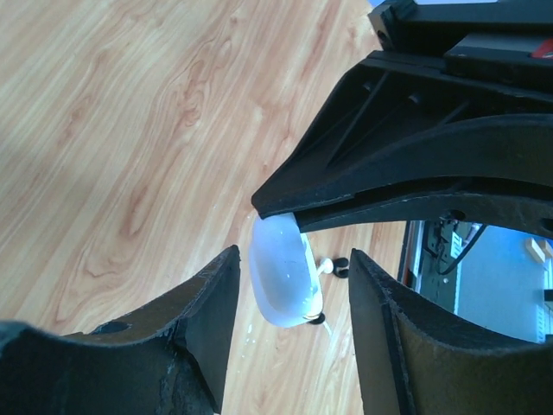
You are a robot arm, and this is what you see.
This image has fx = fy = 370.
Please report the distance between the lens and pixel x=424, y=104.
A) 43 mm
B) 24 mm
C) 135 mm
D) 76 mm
C)
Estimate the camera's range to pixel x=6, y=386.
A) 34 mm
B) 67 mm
A)
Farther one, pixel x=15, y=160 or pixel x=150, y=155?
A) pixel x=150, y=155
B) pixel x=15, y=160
A)
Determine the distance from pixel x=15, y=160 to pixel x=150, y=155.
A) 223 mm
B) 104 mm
B)
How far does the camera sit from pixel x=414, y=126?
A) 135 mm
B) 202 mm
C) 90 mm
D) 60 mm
A)
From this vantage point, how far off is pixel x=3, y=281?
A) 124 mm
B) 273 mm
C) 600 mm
B)
